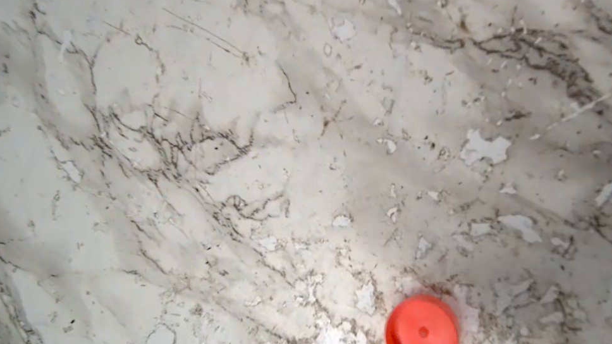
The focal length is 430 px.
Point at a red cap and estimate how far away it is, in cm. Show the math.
Pixel: (421, 325)
Endpoints: (385, 335), (458, 335)
Span in pixels = 458 - 385 = 73 px
True span ≈ 2.5 cm
Depth = focal length × true span / span in pixels = 430 × 2.5 / 73 = 14.7 cm
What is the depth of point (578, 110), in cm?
13.8
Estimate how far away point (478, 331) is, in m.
0.15
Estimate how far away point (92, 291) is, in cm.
21.0
